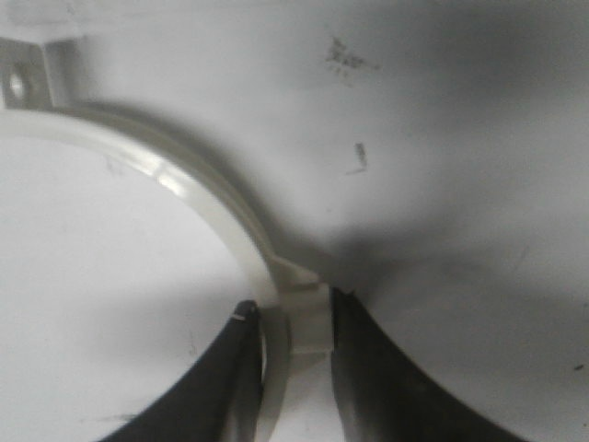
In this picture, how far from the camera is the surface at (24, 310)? About 137 mm.
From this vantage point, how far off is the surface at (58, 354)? About 140 mm.
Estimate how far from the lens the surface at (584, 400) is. About 131 mm.
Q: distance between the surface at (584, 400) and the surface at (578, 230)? About 51 mm.
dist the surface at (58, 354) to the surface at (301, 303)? About 81 mm.
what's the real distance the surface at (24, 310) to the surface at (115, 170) About 53 mm.
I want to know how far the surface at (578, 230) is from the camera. About 120 mm.
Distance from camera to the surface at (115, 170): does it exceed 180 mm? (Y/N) N.
